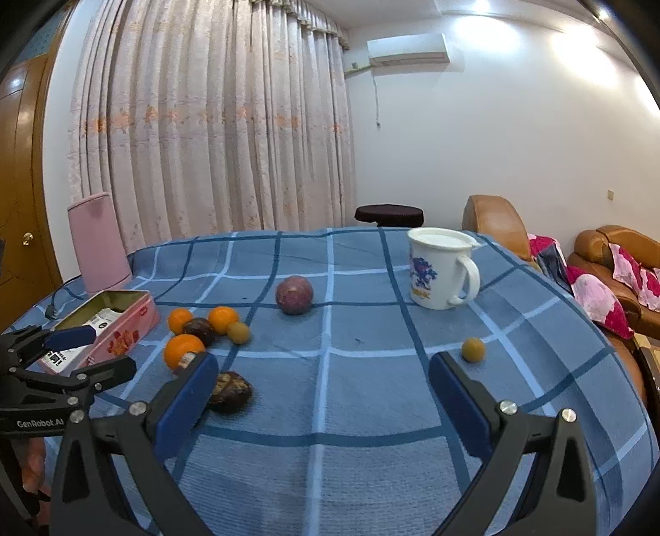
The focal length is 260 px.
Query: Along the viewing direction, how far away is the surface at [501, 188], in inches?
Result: 76.4 in
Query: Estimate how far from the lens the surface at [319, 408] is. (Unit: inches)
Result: 7.1 in
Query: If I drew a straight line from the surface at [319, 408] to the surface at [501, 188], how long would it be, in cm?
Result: 257.5 cm
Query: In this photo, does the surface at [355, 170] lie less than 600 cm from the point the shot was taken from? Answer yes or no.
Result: yes
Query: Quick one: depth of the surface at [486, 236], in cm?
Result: 45.0 cm
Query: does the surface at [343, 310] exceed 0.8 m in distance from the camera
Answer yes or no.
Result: no
